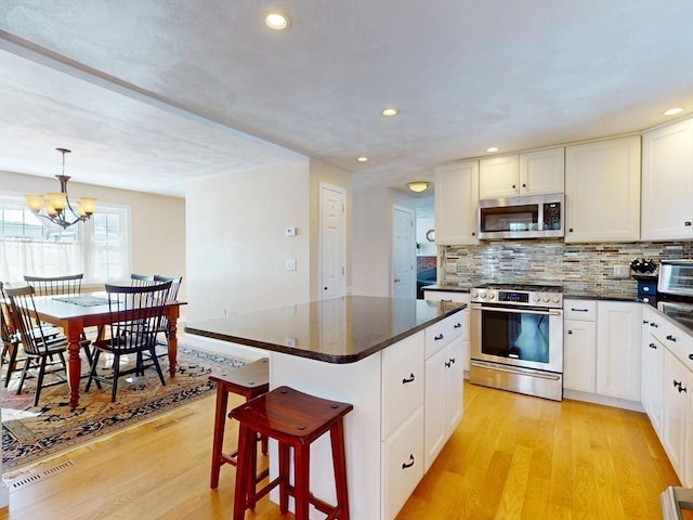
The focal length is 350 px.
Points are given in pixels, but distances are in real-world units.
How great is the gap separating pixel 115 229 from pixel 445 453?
5.86m

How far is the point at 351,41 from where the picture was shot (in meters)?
1.76

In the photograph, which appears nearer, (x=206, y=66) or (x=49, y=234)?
(x=206, y=66)

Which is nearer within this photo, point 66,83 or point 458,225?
point 66,83

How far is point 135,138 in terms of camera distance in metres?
3.16

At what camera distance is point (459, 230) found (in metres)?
3.94

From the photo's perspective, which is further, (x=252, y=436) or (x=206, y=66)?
(x=206, y=66)

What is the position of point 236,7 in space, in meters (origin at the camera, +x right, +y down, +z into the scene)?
(-0.48, -1.10, 1.51)

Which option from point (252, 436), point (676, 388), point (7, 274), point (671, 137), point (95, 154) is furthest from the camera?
point (7, 274)

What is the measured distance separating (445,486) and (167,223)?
613cm

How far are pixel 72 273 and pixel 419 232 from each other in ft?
28.4

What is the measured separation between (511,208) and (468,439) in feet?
7.50

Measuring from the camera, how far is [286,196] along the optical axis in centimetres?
406

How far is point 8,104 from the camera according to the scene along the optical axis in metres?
2.47

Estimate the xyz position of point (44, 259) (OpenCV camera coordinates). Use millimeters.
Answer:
(-4234, -8, 4906)

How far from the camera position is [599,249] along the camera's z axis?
3441mm

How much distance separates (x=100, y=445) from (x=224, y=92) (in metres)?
2.50

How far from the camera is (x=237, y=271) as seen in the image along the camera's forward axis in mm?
4547

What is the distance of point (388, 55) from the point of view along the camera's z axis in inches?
74.4

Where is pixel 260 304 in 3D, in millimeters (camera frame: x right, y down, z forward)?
(-1067, 557, 4332)

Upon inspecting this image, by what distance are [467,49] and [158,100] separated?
2.07m

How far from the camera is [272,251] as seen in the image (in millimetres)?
4211

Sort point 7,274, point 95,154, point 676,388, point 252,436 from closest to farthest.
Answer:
point 252,436, point 676,388, point 95,154, point 7,274
